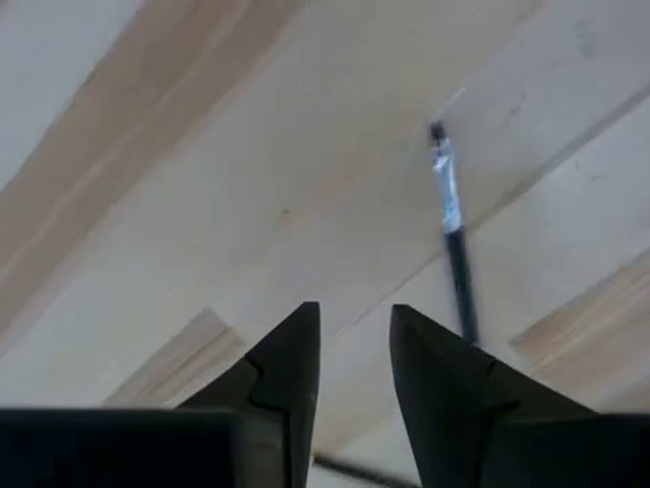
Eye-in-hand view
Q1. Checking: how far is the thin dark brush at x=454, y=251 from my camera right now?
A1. The depth is 6in.

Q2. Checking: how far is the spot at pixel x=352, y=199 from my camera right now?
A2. The depth is 6in.

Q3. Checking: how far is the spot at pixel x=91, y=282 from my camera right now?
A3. The depth is 7in.

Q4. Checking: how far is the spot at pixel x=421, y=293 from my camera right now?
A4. The depth is 7in.

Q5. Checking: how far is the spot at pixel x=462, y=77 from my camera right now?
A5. The depth is 6in.

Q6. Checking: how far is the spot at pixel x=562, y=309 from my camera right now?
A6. The depth is 6in.

